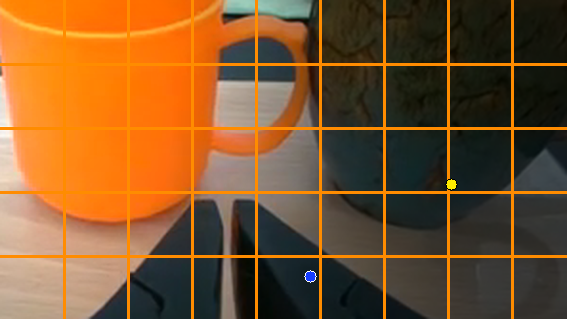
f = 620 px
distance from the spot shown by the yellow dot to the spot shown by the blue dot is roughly 16.0 cm
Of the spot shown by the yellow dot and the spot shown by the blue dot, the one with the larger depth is the spot shown by the yellow dot.
